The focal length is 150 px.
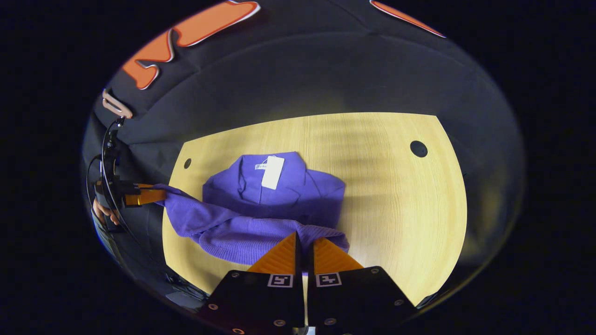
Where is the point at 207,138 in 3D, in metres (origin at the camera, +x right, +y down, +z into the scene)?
(-0.403, -0.162, 0.550)

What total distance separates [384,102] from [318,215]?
1.185 feet

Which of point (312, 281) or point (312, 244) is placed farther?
point (312, 244)

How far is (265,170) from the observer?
0.379m

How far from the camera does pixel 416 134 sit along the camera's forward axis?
1.043 feet

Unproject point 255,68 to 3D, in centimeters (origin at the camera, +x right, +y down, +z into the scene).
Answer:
(-8.3, -22.6, 21.1)

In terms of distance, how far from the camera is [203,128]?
480 millimetres

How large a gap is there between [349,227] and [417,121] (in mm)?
412

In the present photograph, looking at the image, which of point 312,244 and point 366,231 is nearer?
point 312,244

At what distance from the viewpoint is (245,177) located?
0.392m

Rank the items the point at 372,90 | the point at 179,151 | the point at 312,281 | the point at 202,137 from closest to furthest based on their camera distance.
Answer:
the point at 312,281, the point at 372,90, the point at 202,137, the point at 179,151

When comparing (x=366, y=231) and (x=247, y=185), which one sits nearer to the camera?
(x=366, y=231)

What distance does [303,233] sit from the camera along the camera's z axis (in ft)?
0.430

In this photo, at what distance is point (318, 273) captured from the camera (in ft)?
0.243

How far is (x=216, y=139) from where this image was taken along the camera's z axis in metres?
0.525

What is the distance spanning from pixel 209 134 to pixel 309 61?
534 mm

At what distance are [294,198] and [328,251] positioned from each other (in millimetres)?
229

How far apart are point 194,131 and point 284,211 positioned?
52.9cm

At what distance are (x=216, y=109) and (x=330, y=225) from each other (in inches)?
18.02

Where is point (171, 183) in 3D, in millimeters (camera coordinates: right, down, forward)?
(-619, 64, 522)

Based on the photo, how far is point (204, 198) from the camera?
396 millimetres

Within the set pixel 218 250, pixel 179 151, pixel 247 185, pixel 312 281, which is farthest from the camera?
pixel 179 151

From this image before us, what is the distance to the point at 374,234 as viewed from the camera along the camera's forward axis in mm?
255
